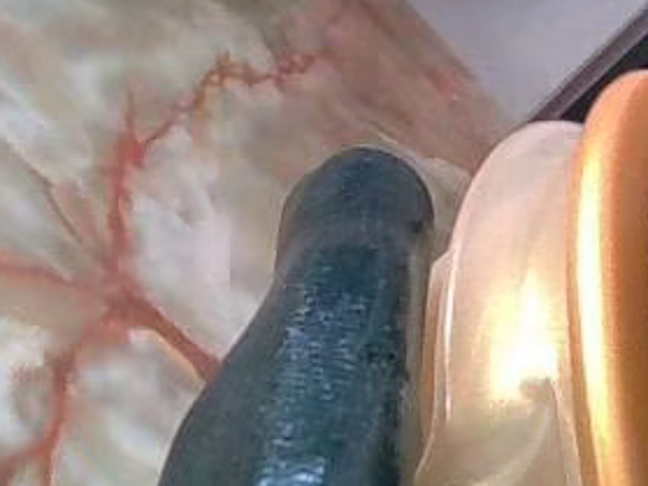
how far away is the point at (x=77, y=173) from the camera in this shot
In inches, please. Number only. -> 12.7
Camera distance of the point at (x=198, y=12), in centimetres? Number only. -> 47.8
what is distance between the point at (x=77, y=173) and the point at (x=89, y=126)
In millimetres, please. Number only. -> 29
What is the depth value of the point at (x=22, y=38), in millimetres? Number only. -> 355
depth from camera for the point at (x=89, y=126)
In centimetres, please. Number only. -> 34.6
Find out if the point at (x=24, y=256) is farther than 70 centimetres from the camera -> no
